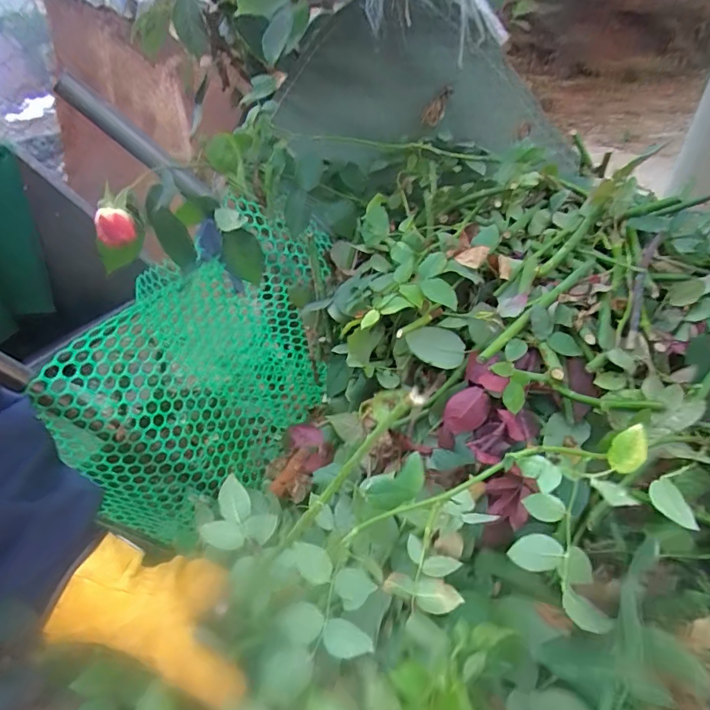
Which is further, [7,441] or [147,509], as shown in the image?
[147,509]

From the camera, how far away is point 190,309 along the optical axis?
0.559m

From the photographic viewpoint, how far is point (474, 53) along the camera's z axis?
0.640 m

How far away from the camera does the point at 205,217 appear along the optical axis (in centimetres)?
51.5

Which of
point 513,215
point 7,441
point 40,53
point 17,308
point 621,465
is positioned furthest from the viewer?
point 40,53

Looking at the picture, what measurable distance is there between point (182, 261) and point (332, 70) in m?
0.348

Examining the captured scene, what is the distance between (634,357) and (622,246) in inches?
5.61

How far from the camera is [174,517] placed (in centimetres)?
58.0

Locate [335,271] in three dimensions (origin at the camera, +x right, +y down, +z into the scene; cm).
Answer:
(-2.5, -10.8, 62.6)

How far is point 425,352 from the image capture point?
0.459 meters

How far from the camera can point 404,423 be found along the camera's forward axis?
0.495 m

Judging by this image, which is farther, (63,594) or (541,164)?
(541,164)

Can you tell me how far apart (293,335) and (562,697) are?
481 mm

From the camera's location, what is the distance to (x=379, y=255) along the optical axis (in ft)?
1.870

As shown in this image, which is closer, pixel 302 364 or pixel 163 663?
pixel 163 663

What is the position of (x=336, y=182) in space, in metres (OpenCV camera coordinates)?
(-0.024, -0.227, 0.633)

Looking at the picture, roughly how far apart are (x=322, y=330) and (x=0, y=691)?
21.81 inches

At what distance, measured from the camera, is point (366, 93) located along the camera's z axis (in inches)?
25.25

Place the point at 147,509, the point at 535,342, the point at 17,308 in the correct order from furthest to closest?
the point at 17,308
the point at 147,509
the point at 535,342

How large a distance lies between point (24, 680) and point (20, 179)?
788 mm

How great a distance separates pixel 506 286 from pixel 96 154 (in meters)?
1.790

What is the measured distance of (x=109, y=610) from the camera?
13.95 inches

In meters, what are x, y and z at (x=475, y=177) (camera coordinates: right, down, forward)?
(0.162, -0.239, 0.648)
